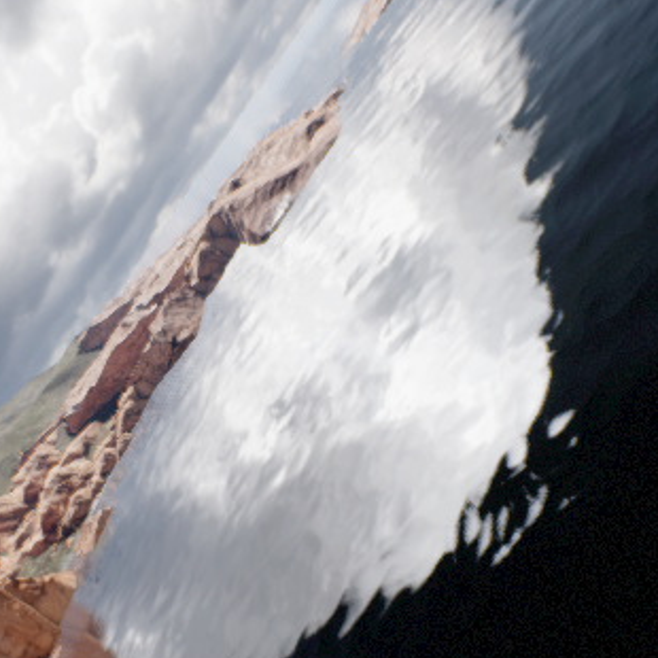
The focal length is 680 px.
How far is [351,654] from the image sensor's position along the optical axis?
4273cm

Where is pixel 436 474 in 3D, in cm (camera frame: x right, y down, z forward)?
(744, 1050, 4816)

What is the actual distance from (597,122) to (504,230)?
1097 cm

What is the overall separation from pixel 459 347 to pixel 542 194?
15.5 meters

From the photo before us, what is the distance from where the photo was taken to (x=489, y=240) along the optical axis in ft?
212

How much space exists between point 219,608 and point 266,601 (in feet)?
28.5

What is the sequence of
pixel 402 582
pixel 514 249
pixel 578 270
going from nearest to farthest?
pixel 402 582, pixel 578 270, pixel 514 249

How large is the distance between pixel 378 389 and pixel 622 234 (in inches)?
943

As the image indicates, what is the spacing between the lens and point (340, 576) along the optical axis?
49353 millimetres

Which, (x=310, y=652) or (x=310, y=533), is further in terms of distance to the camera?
(x=310, y=533)

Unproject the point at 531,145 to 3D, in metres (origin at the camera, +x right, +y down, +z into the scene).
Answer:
(18.80, -16.82, 69.83)

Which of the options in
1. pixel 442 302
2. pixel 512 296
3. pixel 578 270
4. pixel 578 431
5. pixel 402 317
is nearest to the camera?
pixel 578 431

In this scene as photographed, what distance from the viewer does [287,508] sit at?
208 ft

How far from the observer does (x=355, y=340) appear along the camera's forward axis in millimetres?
75353

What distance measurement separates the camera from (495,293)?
57.5 metres

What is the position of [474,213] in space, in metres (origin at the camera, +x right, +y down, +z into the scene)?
(13.91, -10.83, 70.84)

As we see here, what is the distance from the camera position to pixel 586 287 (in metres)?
48.4

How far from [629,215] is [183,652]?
5320cm

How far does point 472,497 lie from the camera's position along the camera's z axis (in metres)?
43.5

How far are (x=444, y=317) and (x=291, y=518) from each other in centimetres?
2285

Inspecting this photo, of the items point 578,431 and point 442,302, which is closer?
point 578,431

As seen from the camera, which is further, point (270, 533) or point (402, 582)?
point (270, 533)

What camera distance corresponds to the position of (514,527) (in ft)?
128
